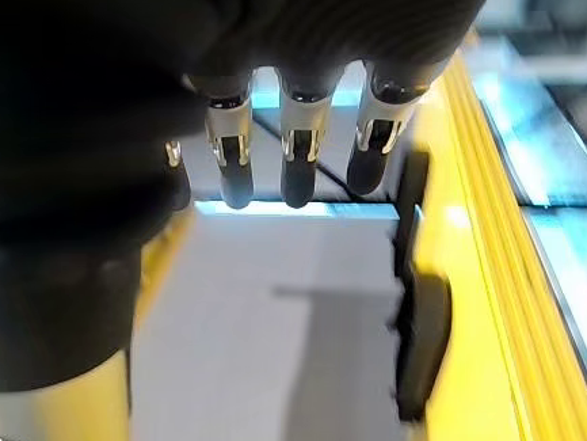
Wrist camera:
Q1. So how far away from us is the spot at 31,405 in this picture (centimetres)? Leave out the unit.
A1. 8.2

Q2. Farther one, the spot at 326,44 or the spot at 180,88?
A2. spot at 326,44

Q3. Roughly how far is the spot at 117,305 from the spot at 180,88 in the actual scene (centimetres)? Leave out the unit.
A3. 5.5

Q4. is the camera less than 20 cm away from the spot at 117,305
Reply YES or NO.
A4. YES.

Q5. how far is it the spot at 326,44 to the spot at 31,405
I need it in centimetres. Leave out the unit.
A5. 10.2

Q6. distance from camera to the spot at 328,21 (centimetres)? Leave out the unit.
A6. 9.0

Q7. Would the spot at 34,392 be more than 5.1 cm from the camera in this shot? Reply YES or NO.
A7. YES.

